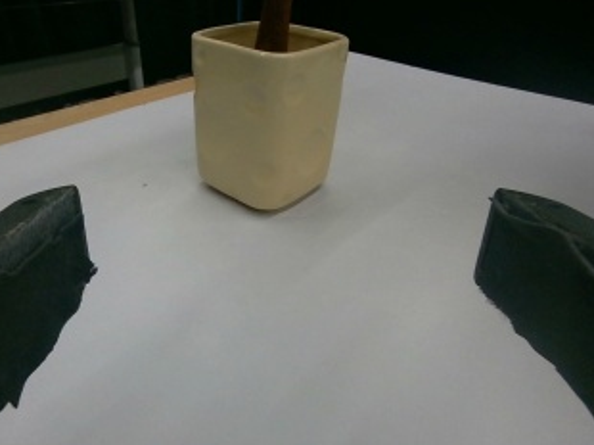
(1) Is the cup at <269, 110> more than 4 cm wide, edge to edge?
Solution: yep
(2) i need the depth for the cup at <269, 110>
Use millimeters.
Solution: Roughly 248 mm.
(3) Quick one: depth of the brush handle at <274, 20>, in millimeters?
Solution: Its depth is about 247 mm.
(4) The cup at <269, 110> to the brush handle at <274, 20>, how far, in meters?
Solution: They're about 0.054 m apart.
